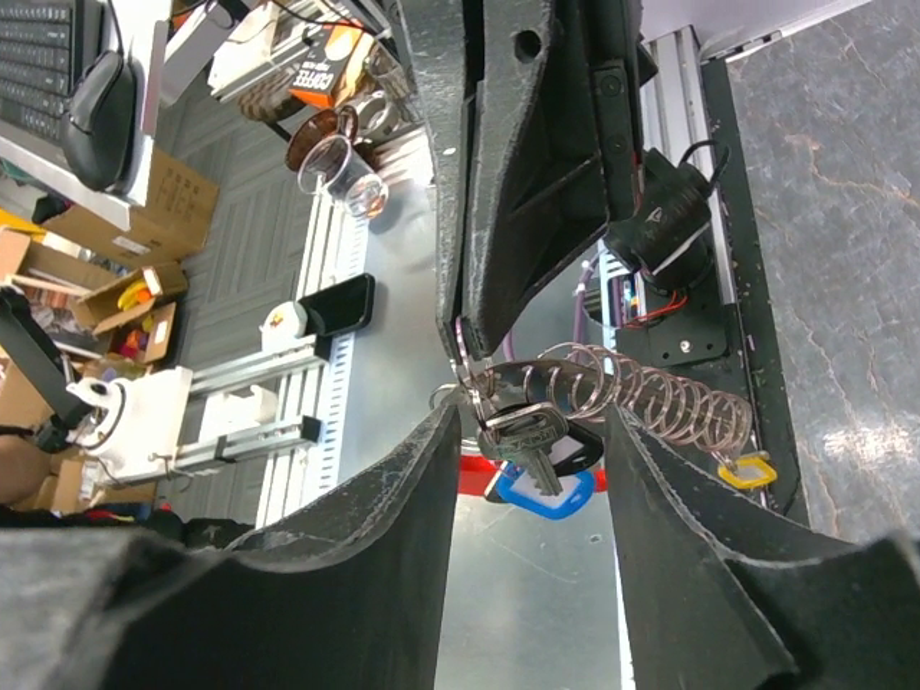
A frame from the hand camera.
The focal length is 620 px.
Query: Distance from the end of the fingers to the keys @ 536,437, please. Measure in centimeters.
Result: 2.4 cm
